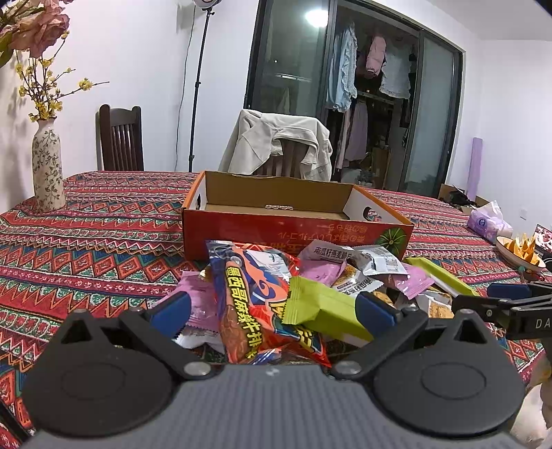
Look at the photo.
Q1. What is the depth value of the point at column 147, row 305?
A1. 22.8 cm

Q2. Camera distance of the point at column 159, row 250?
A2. 32.8 cm

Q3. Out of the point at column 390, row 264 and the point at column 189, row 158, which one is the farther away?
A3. the point at column 189, row 158

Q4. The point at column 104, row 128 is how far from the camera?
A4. 72.2 cm

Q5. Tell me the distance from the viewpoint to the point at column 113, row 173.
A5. 68.4 cm

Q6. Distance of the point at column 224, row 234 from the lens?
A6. 30.5 cm

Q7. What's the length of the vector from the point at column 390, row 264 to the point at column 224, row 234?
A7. 20.2 cm

